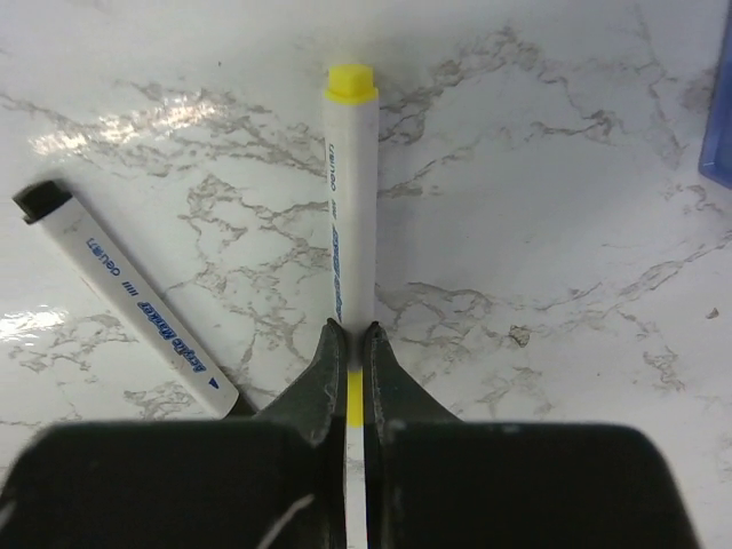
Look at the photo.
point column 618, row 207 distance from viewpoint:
0.144 meters
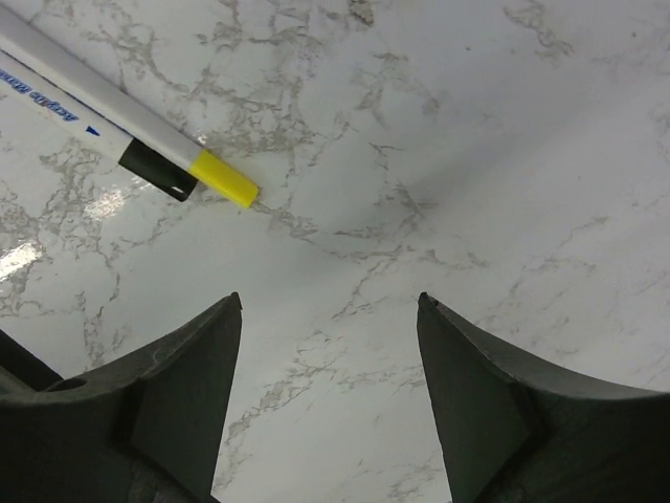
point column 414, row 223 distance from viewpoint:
0.213 meters
